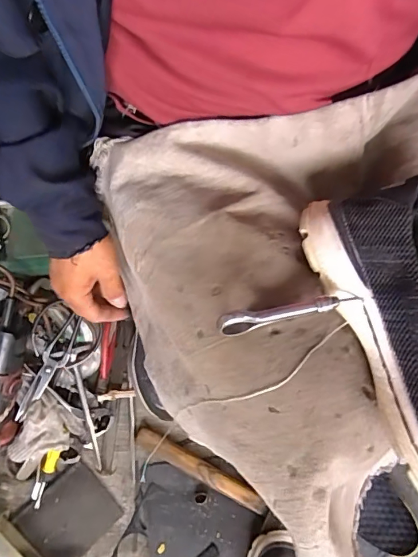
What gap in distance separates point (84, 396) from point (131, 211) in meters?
0.390

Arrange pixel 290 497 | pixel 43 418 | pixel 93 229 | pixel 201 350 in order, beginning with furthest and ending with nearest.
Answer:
1. pixel 43 418
2. pixel 93 229
3. pixel 201 350
4. pixel 290 497

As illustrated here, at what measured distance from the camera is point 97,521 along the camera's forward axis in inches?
25.69

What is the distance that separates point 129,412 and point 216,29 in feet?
1.900

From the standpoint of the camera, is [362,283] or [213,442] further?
[213,442]

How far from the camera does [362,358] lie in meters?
0.314

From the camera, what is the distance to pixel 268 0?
0.776 feet

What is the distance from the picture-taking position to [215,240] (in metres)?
0.342

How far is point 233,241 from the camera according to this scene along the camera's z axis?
0.339 metres

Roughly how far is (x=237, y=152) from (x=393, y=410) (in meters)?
0.231

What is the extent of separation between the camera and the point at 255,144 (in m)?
0.363

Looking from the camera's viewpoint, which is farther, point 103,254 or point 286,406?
point 103,254

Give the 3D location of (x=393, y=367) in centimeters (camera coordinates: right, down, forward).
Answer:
(12.4, 6.0, 29.5)

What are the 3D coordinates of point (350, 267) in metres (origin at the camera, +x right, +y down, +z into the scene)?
(0.101, -0.008, 0.315)

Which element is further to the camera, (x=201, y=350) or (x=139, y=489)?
(x=139, y=489)

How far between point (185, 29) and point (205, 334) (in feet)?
0.674

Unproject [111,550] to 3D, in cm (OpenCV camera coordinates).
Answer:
(-14.6, 40.8, 65.8)

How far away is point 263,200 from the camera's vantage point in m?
0.355

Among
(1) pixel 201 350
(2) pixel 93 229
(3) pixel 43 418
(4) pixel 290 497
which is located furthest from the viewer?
(3) pixel 43 418

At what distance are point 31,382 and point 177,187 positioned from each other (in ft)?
1.457

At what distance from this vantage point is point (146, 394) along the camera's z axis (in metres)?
0.670

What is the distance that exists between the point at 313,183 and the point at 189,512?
1.740 ft

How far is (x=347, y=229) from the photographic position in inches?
12.58
